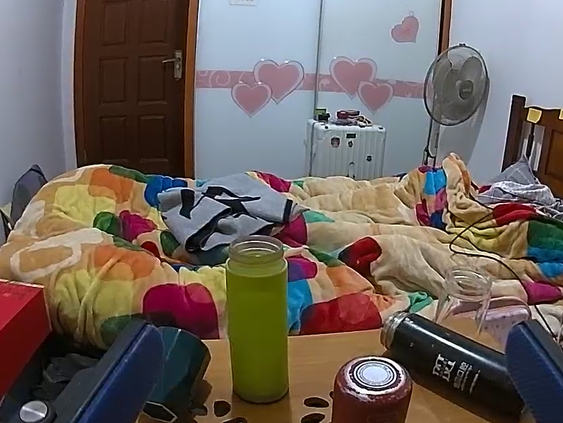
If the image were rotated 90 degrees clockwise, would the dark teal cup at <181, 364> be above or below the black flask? above
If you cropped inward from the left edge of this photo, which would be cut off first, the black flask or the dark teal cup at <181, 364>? the dark teal cup
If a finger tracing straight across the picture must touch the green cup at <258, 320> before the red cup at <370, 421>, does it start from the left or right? left
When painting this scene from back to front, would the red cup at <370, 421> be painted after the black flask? yes
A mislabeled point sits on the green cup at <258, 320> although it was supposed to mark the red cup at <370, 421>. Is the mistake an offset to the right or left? left
